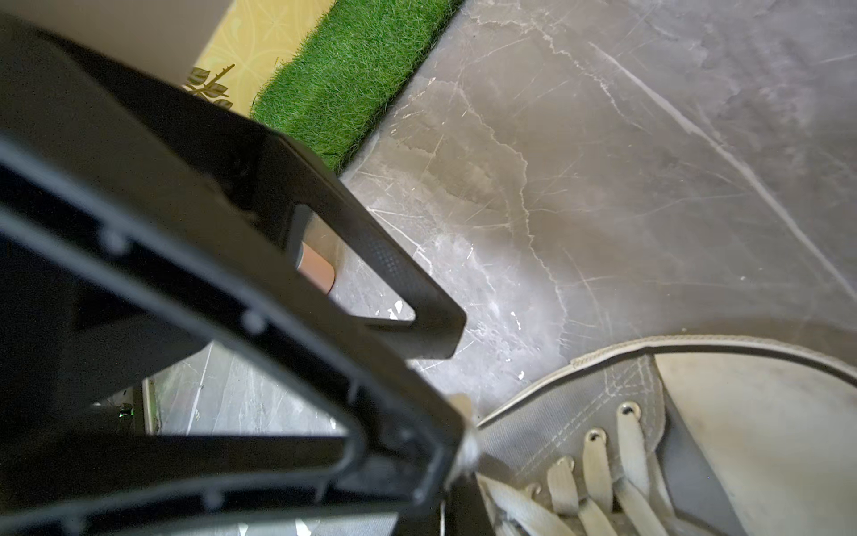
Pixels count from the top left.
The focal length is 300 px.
Operator: How far forward until the jaws are level with the shoe seen at (603, 418) (centimeters)? Digits only.
Robot: 2.1
Operator: Sideways move to line up with the shoe seen at (603, 418), please. Answer in centimeters. Digits only. Count right as positive.
Robot: +6.5
